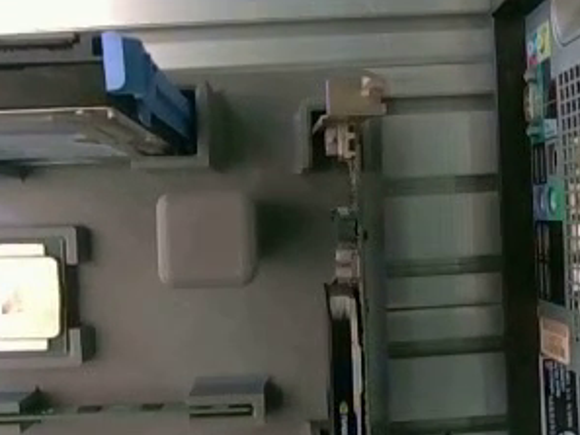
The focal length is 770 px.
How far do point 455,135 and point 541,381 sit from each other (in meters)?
0.125

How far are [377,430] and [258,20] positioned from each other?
20.8cm

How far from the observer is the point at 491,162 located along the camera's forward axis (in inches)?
14.68

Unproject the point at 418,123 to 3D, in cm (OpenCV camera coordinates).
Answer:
(6.3, -4.6, 37.4)

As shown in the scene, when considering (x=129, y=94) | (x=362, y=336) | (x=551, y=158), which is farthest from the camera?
(x=551, y=158)

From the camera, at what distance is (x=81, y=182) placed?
14.54 inches

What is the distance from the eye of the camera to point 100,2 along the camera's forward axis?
379 millimetres

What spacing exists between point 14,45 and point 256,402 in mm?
191

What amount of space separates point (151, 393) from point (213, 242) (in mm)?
167

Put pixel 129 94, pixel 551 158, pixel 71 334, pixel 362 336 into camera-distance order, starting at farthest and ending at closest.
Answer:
pixel 71 334
pixel 551 158
pixel 362 336
pixel 129 94

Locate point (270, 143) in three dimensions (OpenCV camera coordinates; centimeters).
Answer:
(-0.9, -3.5, 37.0)

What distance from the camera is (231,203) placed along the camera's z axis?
0.230 metres

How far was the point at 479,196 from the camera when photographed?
14.70 inches

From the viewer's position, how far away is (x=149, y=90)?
0.807 feet

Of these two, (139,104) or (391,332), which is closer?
(139,104)

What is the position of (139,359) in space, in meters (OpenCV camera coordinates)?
(-0.072, 0.069, 0.371)

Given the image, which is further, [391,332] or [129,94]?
[391,332]

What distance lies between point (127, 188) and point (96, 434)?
11.9 cm

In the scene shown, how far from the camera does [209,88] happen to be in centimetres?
34.2

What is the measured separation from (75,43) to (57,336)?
176 mm

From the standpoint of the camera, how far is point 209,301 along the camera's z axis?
14.60 inches

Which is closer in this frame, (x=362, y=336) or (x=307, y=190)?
(x=362, y=336)

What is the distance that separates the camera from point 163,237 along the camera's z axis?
0.231 meters
